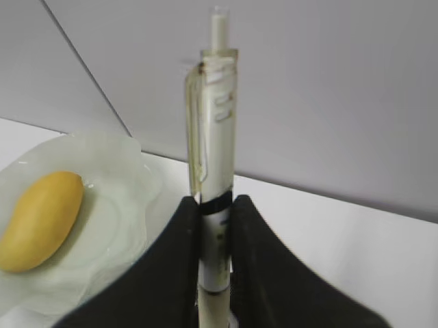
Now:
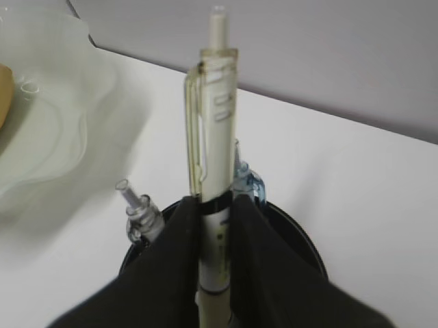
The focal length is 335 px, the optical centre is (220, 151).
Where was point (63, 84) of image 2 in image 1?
[119, 184]
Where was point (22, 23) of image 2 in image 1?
[89, 142]
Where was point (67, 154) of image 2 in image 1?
[125, 240]
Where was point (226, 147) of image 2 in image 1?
moved
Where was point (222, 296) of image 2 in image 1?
moved
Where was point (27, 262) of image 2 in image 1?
hidden
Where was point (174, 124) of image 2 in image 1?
hidden
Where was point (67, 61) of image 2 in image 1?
[123, 168]
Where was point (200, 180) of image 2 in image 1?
moved
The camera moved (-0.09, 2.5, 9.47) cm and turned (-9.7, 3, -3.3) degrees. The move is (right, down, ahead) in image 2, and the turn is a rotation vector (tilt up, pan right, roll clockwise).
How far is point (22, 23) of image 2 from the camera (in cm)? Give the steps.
In image 1: (89, 142)
Lens distortion: small
With the camera's turn undone = (89, 142) rotated by (9.7, -3, 3.3) degrees = (68, 75)
Parallax in y = 75 - 23 = 52 px
Pixels from centre = 75 - 151 = -76 px
Depth = (focal length * move down - pixels from centre * move ahead) / parallax = (335 * 2.5 - (-76) * 9.47) / 52 = (837.5 - (-719.72)) / 52 = 1557.22 / 52 = 29.9 cm
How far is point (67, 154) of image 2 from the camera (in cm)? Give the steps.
In image 1: (125, 240)
Lens distortion: small
With the camera's turn undone = (125, 240) rotated by (9.7, -3, 3.3) degrees = (105, 176)
Parallax in x = 105 - 67 = 38 px
Pixels from centre = 105 - 220 = -115 px
Depth = (focal length * move right - pixels from centre * move ahead) / parallax = (335 * (-0.09) - (-115) * 9.47) / 38 = (-30.15 - (-1089.05)) / 38 = 1058.9 / 38 = 27.9 cm
